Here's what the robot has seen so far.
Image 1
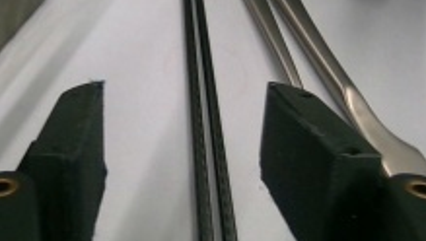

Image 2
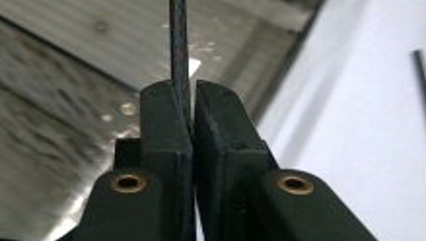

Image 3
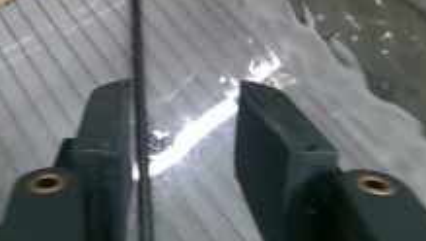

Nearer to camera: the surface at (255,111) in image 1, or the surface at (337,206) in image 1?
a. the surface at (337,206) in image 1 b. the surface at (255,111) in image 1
a. the surface at (337,206) in image 1
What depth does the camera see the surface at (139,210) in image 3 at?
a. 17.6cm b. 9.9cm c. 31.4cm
a. 17.6cm
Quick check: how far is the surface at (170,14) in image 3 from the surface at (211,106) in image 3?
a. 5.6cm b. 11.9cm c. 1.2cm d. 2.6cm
a. 5.6cm
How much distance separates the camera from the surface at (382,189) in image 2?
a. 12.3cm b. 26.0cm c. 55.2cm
b. 26.0cm
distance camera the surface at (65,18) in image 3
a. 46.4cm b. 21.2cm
b. 21.2cm
